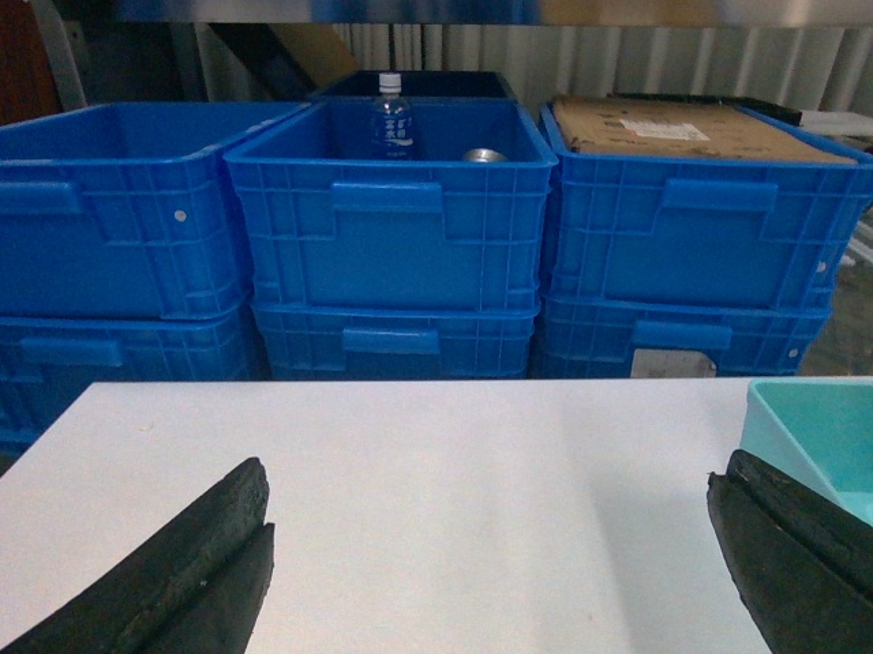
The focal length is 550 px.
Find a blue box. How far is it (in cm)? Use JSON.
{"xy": [434, 232], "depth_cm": 54.5}
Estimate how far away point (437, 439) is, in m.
0.495
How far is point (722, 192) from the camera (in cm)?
53.2
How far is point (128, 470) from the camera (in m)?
0.461
